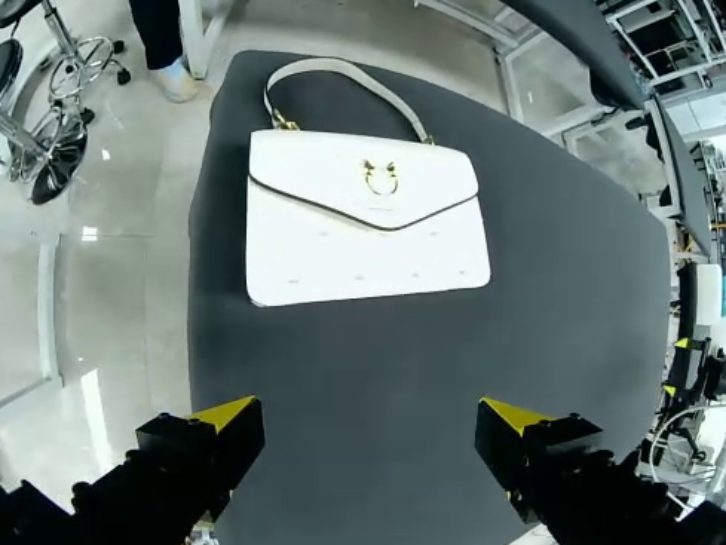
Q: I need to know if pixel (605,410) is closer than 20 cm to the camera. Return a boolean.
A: False
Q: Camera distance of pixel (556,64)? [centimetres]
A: 161.9
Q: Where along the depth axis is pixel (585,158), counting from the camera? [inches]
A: 71.8
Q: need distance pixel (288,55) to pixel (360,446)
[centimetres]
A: 42.4
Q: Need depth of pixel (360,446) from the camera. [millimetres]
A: 283
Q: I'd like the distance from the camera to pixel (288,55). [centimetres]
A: 28.3
